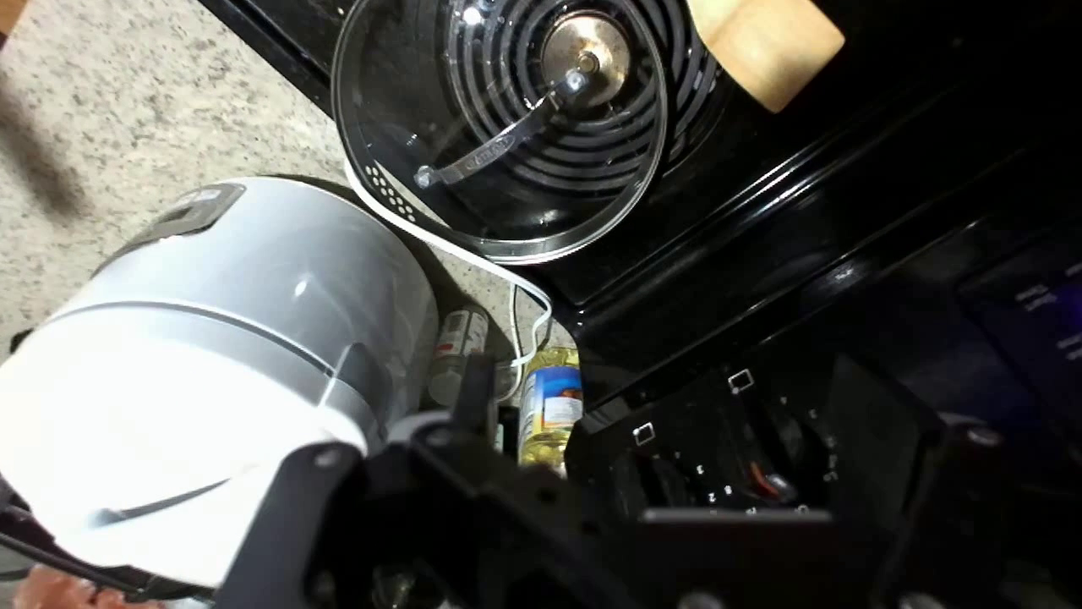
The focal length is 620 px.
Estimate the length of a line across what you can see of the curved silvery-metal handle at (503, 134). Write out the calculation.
True size ≈ 15.3 cm
Edges: (422, 187), (588, 79)
Apparent size = √((588 - 422)² + (187 - 79)²) = 198 px
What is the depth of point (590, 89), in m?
0.43
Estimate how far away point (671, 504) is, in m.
0.35
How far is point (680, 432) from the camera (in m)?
0.39
